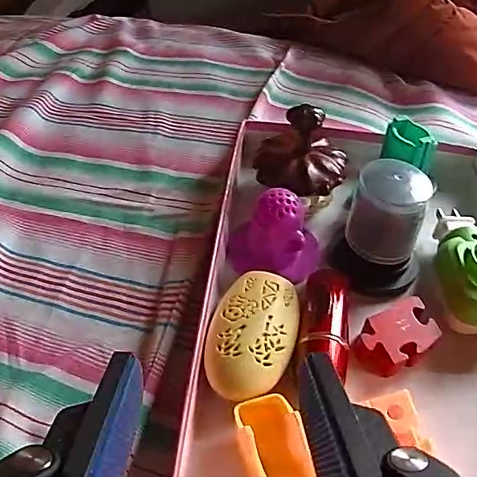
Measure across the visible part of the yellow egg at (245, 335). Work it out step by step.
Real span ≈ 4.3 cm
Edge pixels: (208, 326), (295, 348)
Span in pixels = √((295 - 208)² + (348 - 326)²) = 90 px
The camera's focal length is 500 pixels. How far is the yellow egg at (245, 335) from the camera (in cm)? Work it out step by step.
Depth = focal length × real span / span in pixels = 500 × 4.3 / 90 = 23.9 cm
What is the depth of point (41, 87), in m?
0.446
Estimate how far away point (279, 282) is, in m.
0.256
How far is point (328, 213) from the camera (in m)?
0.328
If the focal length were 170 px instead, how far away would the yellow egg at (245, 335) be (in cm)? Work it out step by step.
Depth = focal length × real span / span in pixels = 170 × 4.3 / 90 = 8.1 cm
